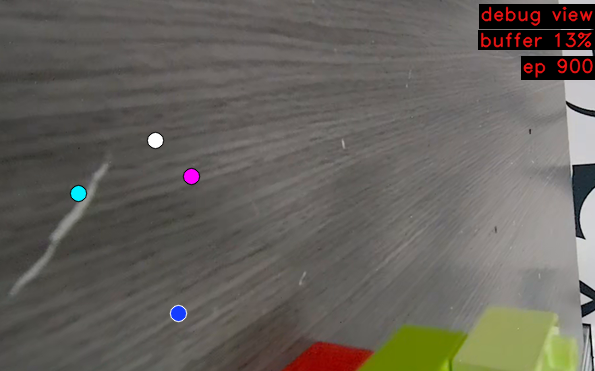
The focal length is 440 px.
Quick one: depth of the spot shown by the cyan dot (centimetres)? 7 cm.
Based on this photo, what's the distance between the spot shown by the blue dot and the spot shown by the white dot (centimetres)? 3 cm.
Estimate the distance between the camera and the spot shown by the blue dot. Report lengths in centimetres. 8 cm.
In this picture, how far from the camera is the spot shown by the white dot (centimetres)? 8 cm.
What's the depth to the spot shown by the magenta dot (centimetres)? 9 cm.
